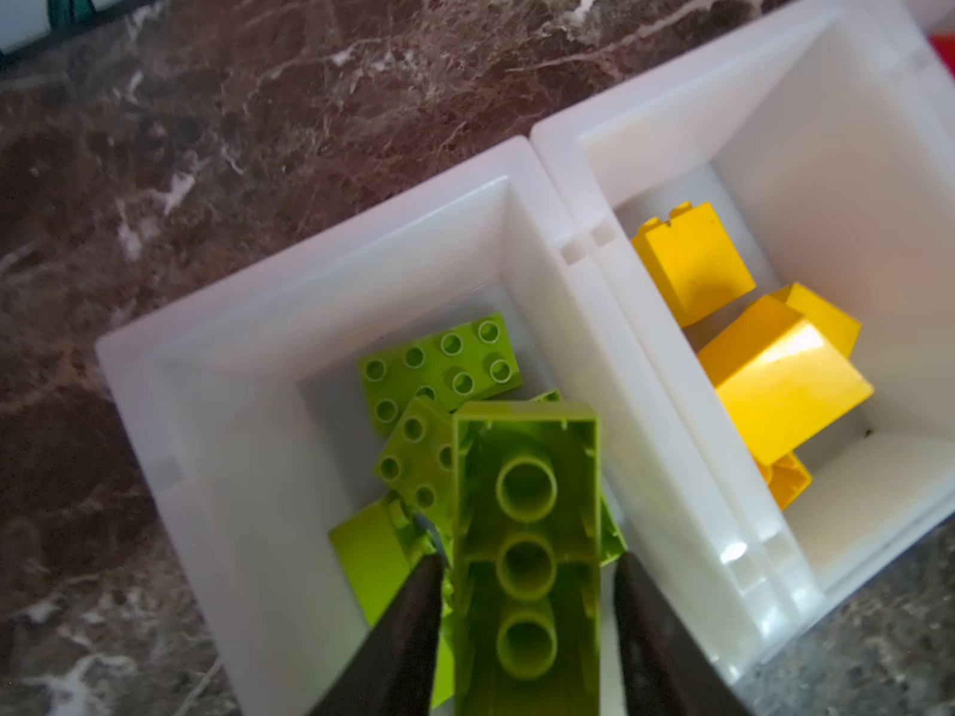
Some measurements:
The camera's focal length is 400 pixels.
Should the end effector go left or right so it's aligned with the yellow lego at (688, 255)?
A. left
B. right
B
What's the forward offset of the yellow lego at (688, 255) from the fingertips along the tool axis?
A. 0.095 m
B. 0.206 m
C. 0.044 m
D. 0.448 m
A
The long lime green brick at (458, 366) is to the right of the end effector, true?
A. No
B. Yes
A
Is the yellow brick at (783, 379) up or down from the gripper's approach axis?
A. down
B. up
B
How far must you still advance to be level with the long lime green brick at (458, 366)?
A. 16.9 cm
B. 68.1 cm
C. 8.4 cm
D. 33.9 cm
C
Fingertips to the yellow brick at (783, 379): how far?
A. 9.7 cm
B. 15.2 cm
A
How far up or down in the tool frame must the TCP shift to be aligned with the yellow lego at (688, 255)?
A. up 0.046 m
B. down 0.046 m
A
